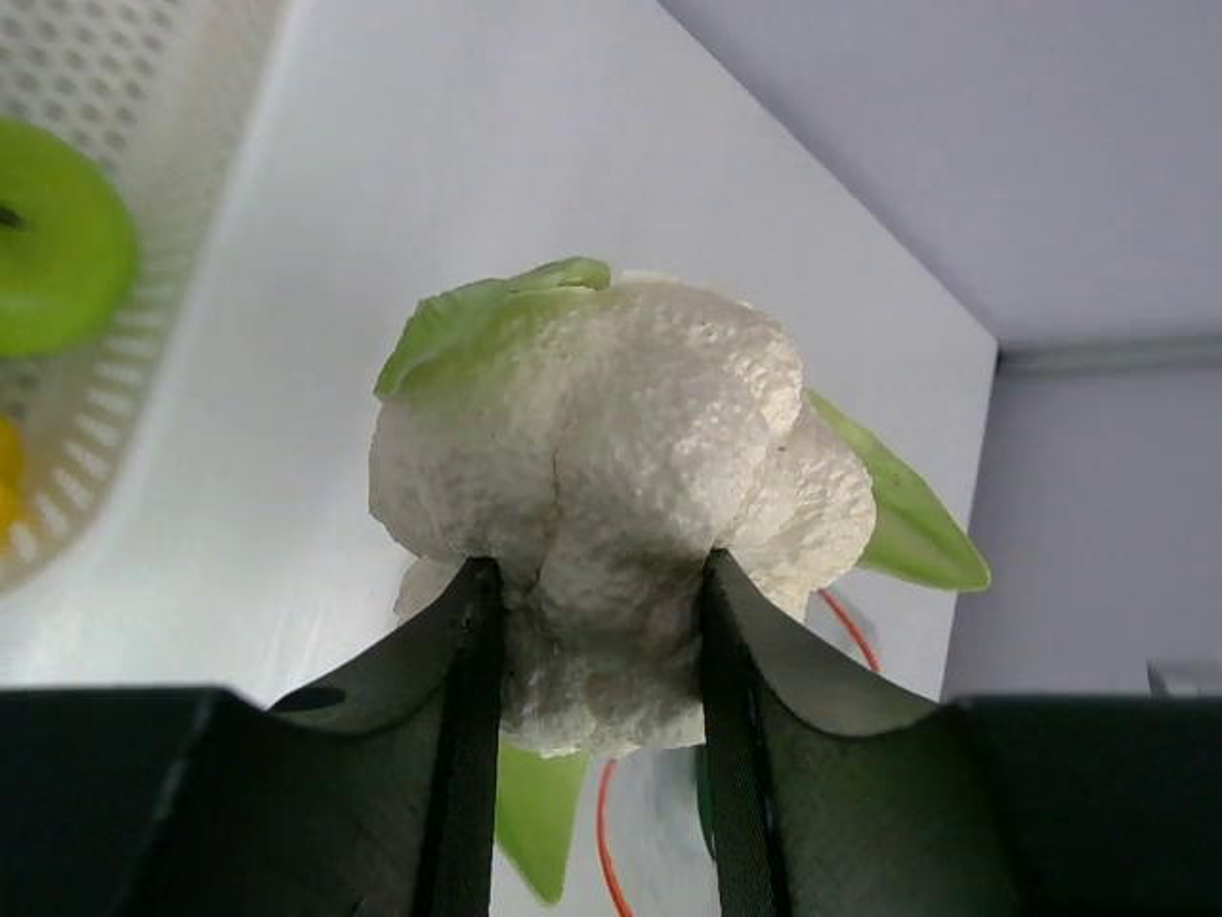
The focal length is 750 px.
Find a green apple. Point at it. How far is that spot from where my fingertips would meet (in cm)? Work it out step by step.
Where the fingertips would meet: pixel (608, 553), depth ≈ 14.9 cm
Green apple: pixel (69, 256), depth ≈ 25.0 cm
Ahead = object depth - fingertip depth = 25.0 - 14.9 = 10.1 cm
Right of the fingertips ≈ -18.3 cm
Down from the fingertips ≈ -8.8 cm
Distance = sqrt(ahead^2 + right^2 + down^2) = sqrt(10.1^2 + (-18.3)^2 + (-8.8)^2) = 22.7 cm
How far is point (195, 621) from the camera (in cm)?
34.4
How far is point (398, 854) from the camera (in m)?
0.07
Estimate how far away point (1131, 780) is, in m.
0.03
